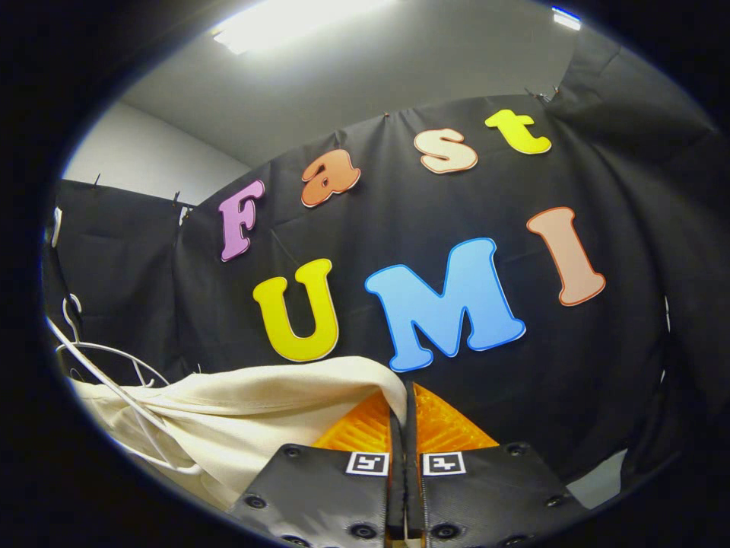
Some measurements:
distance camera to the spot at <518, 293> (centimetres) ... 49.0
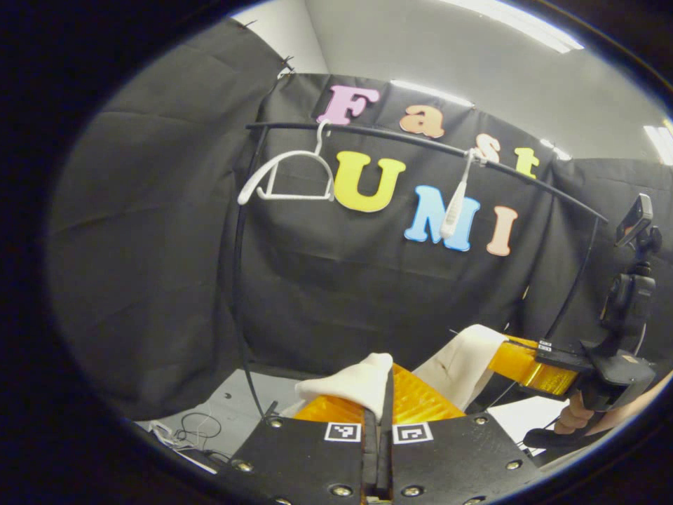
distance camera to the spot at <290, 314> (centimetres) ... 111.9
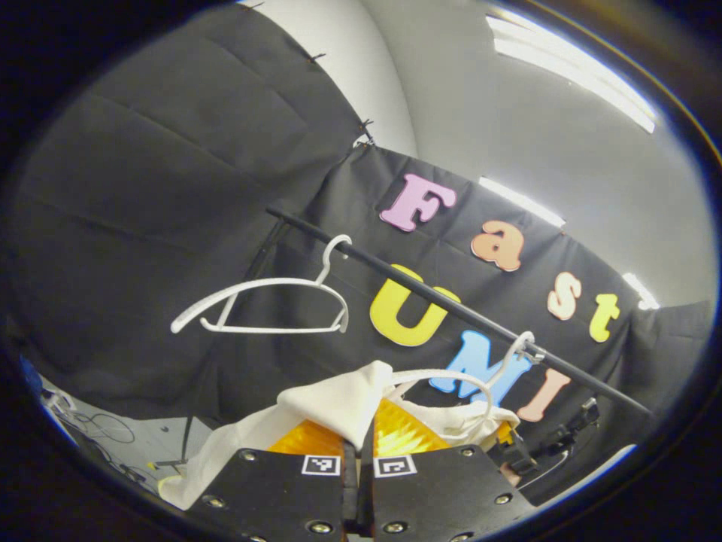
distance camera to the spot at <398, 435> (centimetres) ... 8.1
